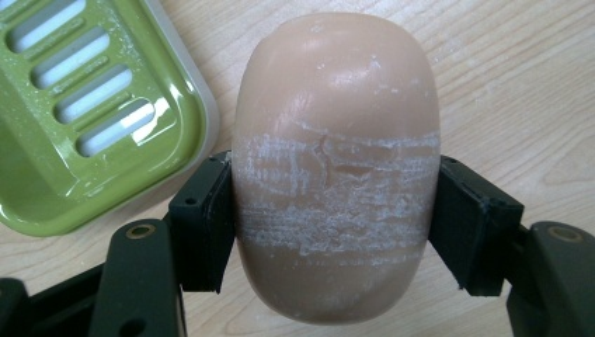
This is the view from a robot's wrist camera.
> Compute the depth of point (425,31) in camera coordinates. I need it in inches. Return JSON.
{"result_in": 5.1}
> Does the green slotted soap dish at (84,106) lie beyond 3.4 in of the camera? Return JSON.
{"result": true}
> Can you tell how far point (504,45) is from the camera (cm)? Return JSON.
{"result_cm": 12.9}
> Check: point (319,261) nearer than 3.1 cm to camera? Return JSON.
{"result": false}
